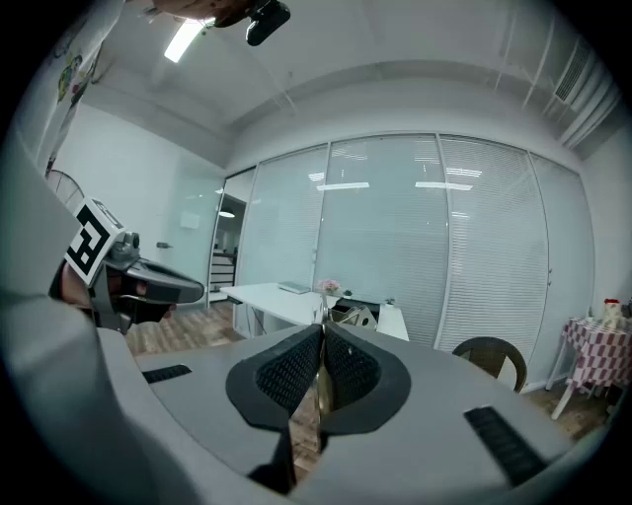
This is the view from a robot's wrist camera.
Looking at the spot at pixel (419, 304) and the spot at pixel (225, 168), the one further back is the spot at pixel (225, 168).
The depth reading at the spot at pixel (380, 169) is 3.9 ft.
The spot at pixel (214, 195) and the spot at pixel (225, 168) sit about 2.2 ft from each other.
